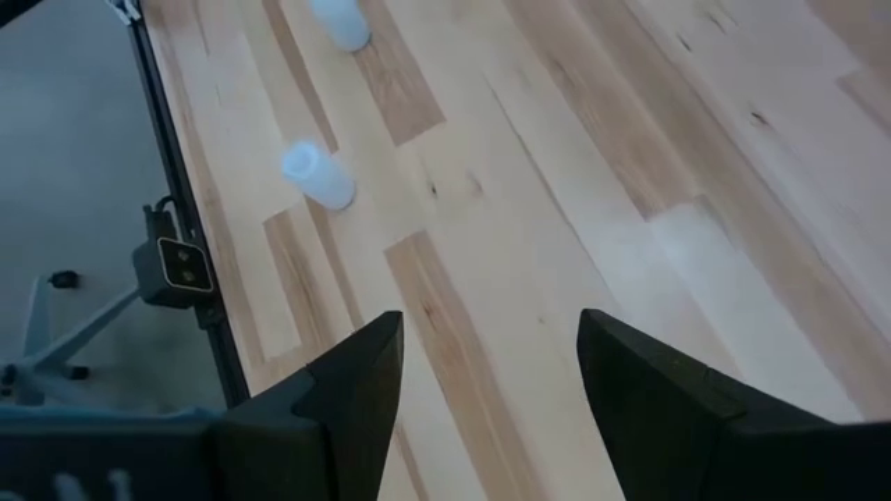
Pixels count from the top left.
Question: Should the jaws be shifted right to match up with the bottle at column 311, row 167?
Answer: nope

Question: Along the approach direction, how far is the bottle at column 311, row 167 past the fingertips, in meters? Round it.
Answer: around 0.22 m

